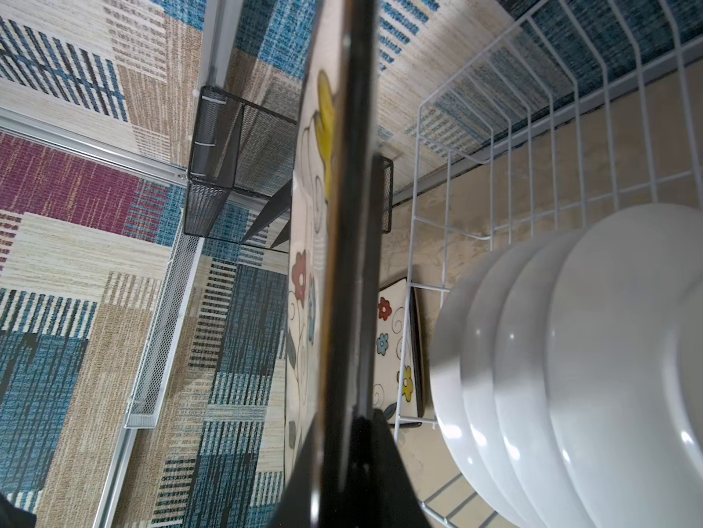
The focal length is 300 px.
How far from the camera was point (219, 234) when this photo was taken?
763 millimetres

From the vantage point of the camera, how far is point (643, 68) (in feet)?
0.939

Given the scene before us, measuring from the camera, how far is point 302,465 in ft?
0.198

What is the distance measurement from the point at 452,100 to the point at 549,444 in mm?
394

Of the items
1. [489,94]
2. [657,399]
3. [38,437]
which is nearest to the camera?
[657,399]

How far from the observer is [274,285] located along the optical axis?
0.821m

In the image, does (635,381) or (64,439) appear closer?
(635,381)

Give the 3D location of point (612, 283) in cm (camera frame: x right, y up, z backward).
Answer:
(13.7, -0.9, -15.7)

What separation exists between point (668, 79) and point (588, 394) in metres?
0.328

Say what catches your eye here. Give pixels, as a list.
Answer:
- square flowered plate (348,229)
- white wire dish rack (570,91)

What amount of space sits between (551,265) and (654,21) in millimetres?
282

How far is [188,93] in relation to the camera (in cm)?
45.5

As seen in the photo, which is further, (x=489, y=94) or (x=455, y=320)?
(x=489, y=94)

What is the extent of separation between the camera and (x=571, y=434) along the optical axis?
14.4cm

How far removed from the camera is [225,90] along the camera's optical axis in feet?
1.244

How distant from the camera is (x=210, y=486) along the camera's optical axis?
694 mm

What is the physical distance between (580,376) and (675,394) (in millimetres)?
37

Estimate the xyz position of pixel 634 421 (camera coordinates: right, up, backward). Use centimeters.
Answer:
(13.0, -6.7, -13.9)
